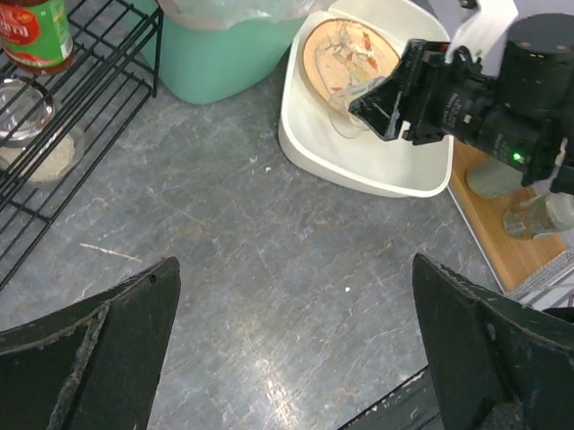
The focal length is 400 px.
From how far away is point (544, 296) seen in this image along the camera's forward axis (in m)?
0.689

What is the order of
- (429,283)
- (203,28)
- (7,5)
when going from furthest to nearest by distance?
(203,28) > (7,5) > (429,283)

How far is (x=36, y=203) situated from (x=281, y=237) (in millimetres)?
294

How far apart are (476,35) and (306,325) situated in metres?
0.382

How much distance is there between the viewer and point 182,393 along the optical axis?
455mm

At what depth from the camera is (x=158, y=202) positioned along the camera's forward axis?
1.659 feet

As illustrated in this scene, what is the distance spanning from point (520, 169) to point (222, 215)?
348mm

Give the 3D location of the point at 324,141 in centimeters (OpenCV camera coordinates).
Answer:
(5.9, -11.4, 61.7)

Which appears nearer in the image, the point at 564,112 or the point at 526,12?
the point at 564,112

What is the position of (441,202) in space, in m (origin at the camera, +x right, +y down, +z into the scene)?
(0.262, -0.021, 0.670)

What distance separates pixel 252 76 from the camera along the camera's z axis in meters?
0.551

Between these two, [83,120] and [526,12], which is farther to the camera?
[526,12]

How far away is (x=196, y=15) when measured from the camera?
364 mm

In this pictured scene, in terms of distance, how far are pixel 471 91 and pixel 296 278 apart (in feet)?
1.028

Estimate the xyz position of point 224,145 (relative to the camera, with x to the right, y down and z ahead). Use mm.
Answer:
(-86, -97, 560)

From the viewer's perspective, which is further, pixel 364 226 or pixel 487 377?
pixel 364 226

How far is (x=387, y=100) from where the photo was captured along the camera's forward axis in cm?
40.5

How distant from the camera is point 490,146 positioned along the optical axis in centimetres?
34.1

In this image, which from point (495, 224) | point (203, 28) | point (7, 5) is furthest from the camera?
point (495, 224)

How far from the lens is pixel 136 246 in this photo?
1.583 ft

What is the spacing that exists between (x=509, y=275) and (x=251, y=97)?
51.5 cm

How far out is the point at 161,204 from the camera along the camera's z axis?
507 mm

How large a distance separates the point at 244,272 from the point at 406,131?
0.870 ft
